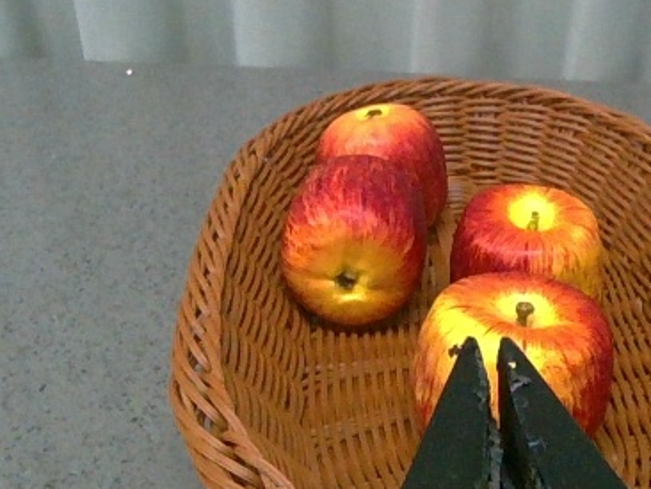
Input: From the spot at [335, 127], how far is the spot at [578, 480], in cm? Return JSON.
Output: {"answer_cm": 30.8}
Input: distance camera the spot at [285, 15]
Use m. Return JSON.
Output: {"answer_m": 0.635}
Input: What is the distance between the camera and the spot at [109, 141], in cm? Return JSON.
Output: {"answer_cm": 52.6}
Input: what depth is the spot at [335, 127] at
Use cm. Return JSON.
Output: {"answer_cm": 36.5}
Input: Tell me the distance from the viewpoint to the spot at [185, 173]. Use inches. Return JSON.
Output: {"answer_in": 19.0}
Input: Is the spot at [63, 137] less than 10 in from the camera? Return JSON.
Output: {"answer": false}
